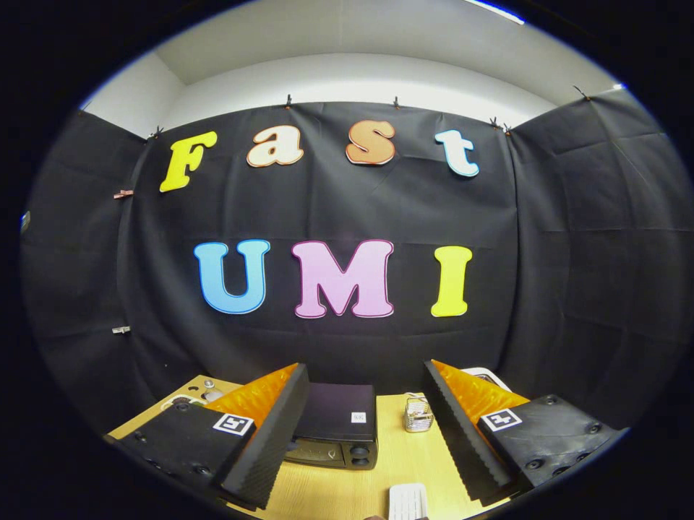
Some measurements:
Hey, which is nearer the camera, the spot at pixel 510,331 or the toaster oven at 337,426? -> The toaster oven at 337,426.
Camera distance of the spot at pixel 464,280? Give it in centimeters. -> Around 81.6 cm.
In the actual world, the toaster oven at 337,426 is how far from the spot at pixel 482,335? Give it in centimeters. -> Around 74.3 cm.
distance from camera to the spot at pixel 305,175? Give it in centimeters. -> Around 82.2 cm.
Camera-to-spot at pixel 482,335 range? Give it in centimeters. -> Around 80.8 cm.
depth from camera for the spot at pixel 522,384
Give it in centimeters. -> Around 69.7 cm.
More than 50 cm between the camera and the spot at pixel 447,117? -> Yes.
